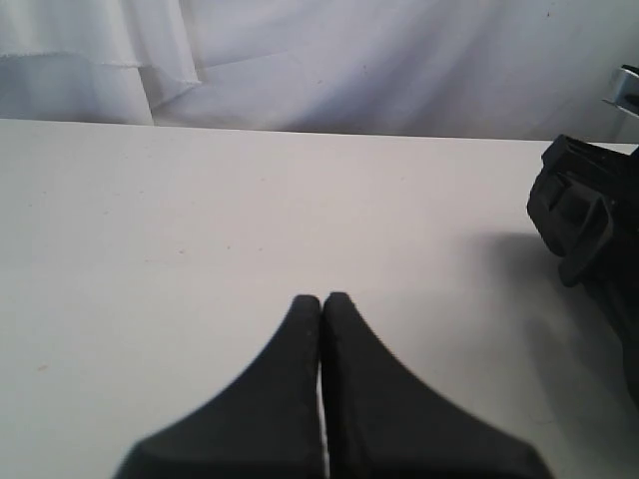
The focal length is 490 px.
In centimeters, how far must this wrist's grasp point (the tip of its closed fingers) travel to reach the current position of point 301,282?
29.9

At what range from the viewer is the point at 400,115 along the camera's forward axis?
838 millimetres

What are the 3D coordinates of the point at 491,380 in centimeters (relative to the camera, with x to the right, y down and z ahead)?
(11.7, 11.0, 33.4)

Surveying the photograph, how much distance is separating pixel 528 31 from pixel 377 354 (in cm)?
81.8

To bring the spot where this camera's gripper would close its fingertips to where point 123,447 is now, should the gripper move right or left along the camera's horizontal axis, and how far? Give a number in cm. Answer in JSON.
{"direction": "left", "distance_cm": 11.5}

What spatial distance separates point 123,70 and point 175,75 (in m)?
0.079

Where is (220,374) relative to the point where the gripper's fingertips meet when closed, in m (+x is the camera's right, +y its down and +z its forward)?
(-0.068, 0.075, 0.215)

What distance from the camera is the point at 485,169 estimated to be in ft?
1.980

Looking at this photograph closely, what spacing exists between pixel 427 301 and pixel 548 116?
59.3cm

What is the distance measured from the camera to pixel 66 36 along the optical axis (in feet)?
2.420

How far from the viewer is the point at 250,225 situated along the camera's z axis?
49.1 cm

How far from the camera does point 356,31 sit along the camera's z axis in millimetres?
765

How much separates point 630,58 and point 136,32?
775 mm

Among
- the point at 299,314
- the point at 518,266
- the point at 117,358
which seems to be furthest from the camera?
the point at 518,266

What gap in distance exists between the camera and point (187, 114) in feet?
2.807

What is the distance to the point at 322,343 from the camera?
3.83 inches

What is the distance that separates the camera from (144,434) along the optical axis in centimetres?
29.7

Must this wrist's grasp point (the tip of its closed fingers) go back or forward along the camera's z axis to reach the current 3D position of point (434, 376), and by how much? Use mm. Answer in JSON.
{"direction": "forward", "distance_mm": 216}

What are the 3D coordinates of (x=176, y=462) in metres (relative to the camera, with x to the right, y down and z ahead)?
(-0.015, 0.025, 0.051)

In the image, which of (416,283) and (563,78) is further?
(563,78)

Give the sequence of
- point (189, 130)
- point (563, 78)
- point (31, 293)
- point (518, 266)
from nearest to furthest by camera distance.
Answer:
point (31, 293) < point (518, 266) < point (189, 130) < point (563, 78)

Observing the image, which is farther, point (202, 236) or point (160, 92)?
point (160, 92)

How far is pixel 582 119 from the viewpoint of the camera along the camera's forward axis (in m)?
0.848

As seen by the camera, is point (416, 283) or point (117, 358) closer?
point (117, 358)

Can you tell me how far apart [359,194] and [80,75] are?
512mm

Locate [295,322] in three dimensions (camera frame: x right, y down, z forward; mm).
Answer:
(-5, 21, 99)
